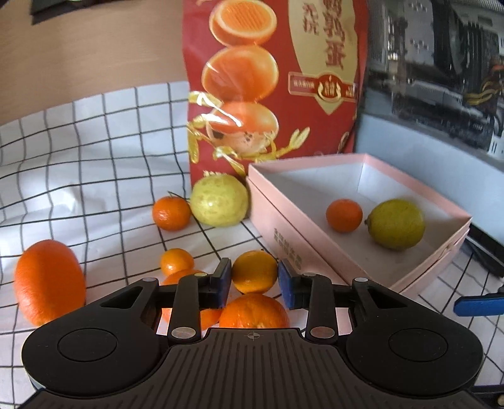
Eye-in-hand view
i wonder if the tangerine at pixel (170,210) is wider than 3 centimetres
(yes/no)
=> yes
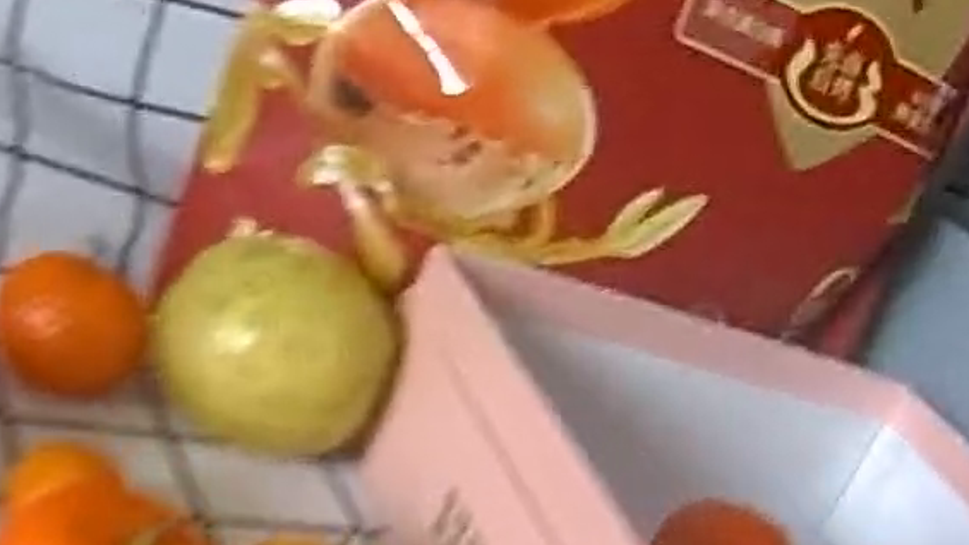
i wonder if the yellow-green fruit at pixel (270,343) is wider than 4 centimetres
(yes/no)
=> yes
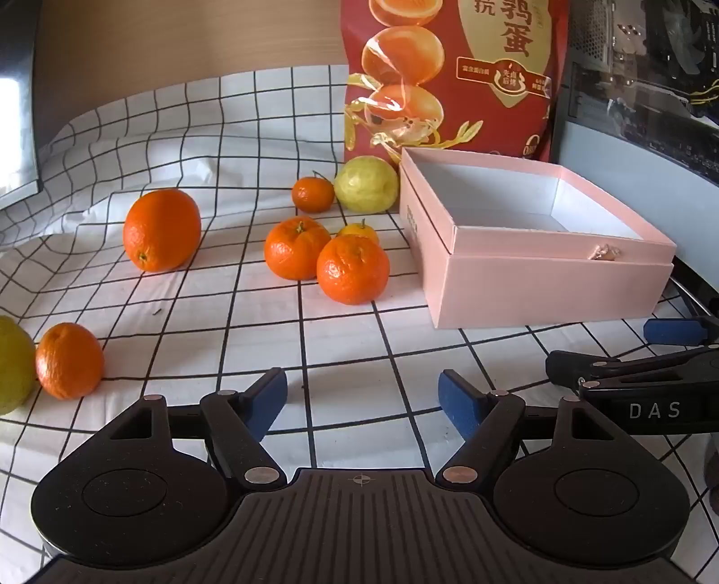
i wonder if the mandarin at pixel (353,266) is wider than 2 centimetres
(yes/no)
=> yes
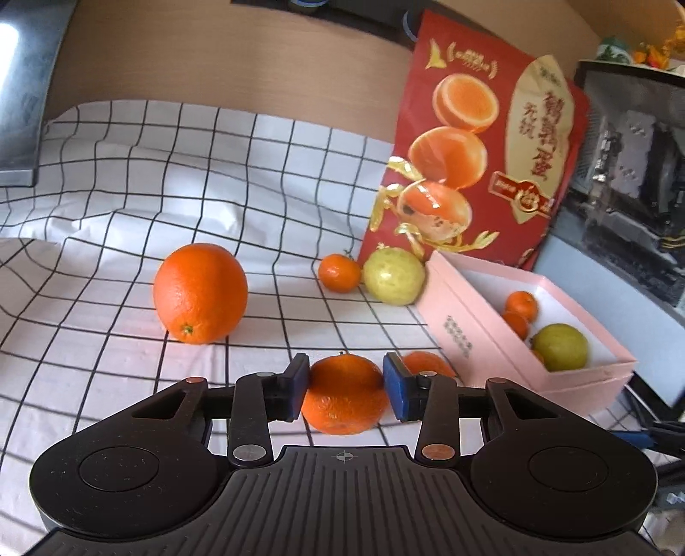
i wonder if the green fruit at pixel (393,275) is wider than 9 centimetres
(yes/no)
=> no
